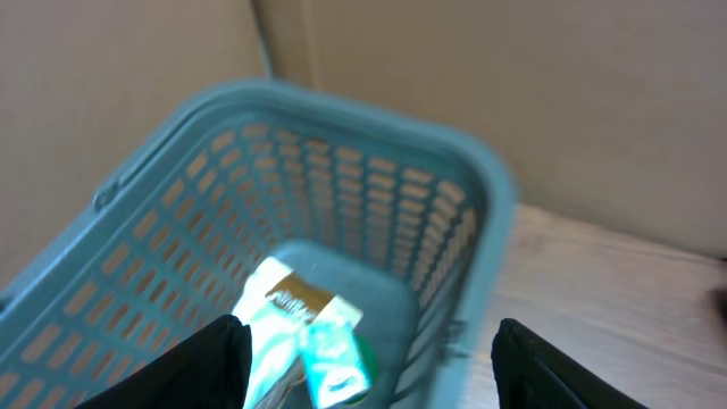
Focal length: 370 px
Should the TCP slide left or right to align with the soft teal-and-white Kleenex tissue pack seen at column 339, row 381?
left

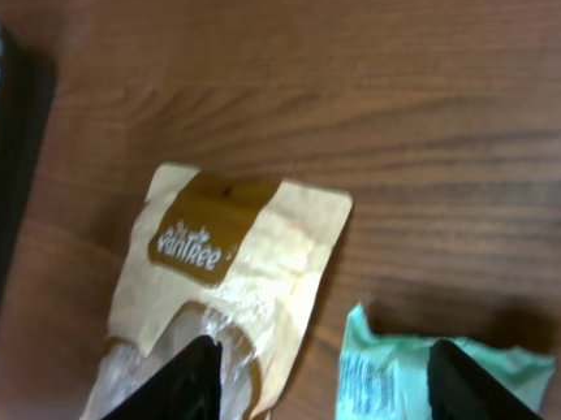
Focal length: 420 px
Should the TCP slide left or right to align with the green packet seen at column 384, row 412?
right

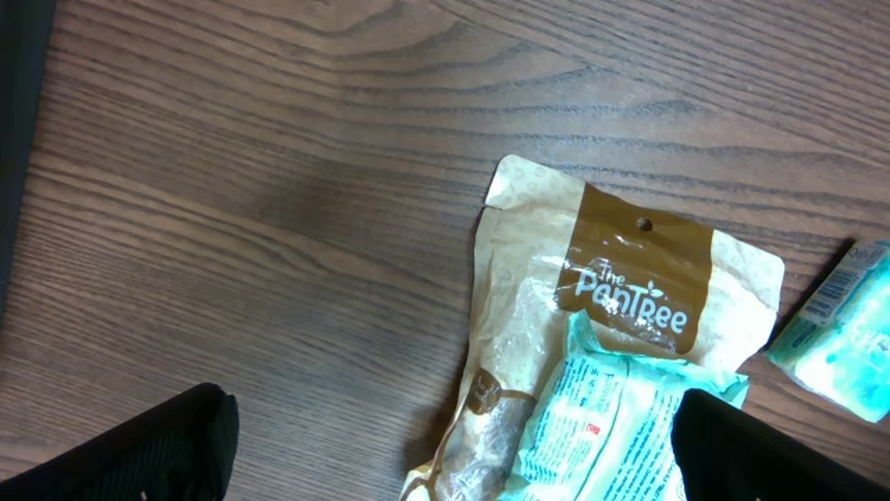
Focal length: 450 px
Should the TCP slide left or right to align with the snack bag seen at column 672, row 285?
right

